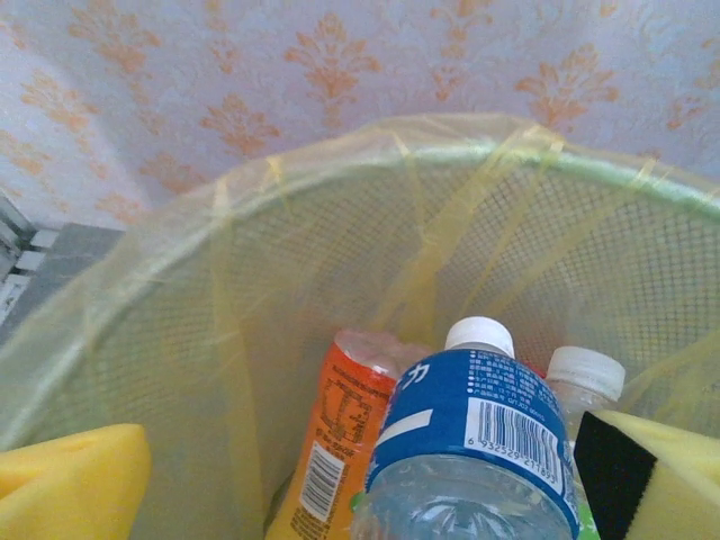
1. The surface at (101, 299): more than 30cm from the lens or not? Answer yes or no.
No
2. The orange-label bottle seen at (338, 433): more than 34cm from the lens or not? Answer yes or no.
No
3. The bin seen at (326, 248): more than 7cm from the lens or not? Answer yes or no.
Yes
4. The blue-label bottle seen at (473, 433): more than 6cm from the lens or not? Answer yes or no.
Yes
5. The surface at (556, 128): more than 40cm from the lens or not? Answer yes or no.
No
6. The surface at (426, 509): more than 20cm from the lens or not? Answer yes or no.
No
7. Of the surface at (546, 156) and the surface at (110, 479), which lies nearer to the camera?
It looks like the surface at (110, 479) is nearer.
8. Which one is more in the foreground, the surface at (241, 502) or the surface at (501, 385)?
The surface at (501, 385) is nearer.
